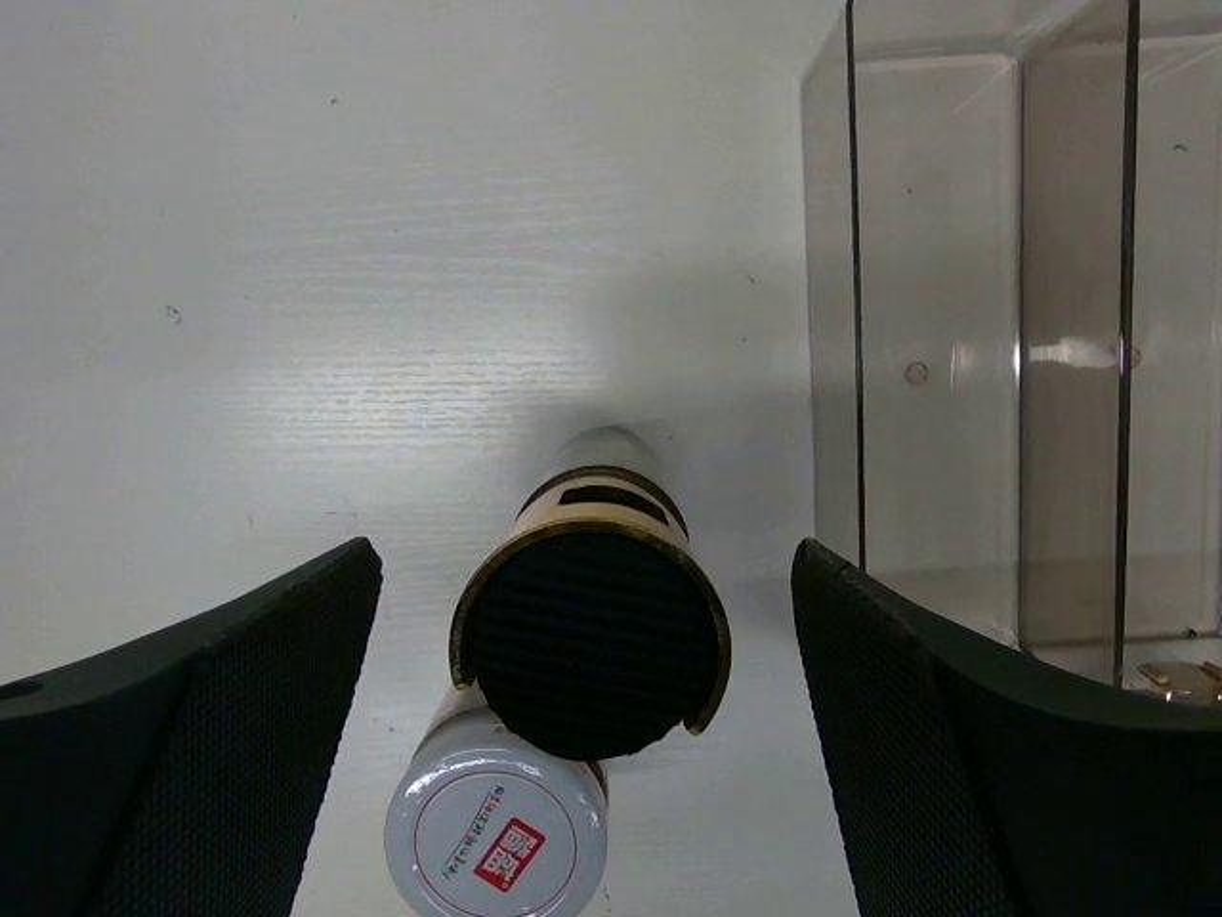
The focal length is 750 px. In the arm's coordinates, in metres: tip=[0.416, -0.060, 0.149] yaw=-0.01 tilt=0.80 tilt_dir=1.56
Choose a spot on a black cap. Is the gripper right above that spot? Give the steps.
Black cap: pixel (594, 640)
Going straight down, the gripper lands at: (580, 549)
Gap right in the image: about 0.003 m
Gap up in the image: about -0.007 m
Image right, in the arm's axes = (cos(yaw), sin(yaw)) = (cos(-0.01), sin(-0.01)) = (1.000, -0.010)
Image up, in the arm's axes = (-sin(yaw), cos(yaw)) = (0.010, 1.000)
Move = gap right * image right + gap up * image up = 0.003 * (1.000, -0.010) + (-0.007) * (0.010, 1.000) = (0.003, -0.007) m
New position = tip + move = (0.416, -0.060) + (0.003, -0.007) = (0.419, -0.067) m
Length of the move = sqrt(0.003^2 + (-0.007)^2) = 0.008 m
Lined up (within 0.02 m)? 0.008 < 0.02, so yes
